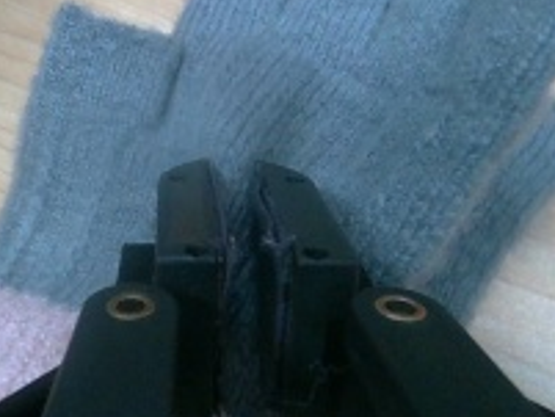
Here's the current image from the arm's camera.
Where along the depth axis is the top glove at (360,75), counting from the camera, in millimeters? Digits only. 108
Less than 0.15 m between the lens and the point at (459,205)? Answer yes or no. Yes.
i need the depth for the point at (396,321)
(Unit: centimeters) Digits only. 7
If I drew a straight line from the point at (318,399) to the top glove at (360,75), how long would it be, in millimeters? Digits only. 56
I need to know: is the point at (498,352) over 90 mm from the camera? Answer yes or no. Yes.
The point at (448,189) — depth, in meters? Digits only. 0.10
